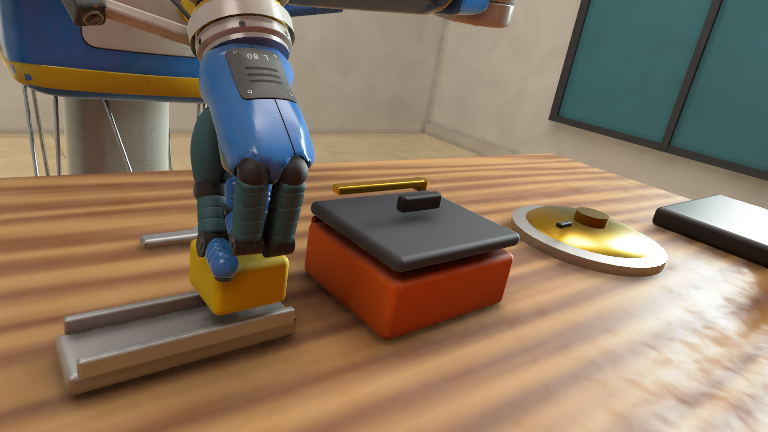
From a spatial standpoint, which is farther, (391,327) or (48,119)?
(48,119)

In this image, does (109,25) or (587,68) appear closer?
(109,25)

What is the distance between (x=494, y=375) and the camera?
13.77 inches

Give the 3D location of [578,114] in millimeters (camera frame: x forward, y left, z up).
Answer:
(3951, -1541, 804)

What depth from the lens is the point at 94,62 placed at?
1.991 feet

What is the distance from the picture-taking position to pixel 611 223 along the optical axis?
2.127 feet

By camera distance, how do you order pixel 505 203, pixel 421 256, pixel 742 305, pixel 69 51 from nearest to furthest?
pixel 421 256 < pixel 742 305 < pixel 69 51 < pixel 505 203

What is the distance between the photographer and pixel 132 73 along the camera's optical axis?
0.630 metres

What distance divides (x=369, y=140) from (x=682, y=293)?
4.194 metres

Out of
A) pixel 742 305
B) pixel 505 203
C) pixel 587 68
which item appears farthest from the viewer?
pixel 587 68

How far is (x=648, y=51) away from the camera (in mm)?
3502

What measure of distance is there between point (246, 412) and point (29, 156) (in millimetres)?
3214

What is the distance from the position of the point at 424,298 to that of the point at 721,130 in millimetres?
3610

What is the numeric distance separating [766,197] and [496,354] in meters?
3.597

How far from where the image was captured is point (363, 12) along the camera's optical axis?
14.376 feet

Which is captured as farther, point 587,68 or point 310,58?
point 310,58

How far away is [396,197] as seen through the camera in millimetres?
465

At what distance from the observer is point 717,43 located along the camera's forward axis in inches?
125.16

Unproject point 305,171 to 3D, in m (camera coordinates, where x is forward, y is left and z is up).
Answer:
(0.270, 0.042, 0.024)

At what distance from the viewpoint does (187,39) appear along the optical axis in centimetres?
31.6

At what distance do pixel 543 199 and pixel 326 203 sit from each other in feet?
1.581

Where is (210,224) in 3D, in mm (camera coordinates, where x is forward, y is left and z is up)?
(296, 103, -5)

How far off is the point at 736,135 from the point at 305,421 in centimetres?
371.3
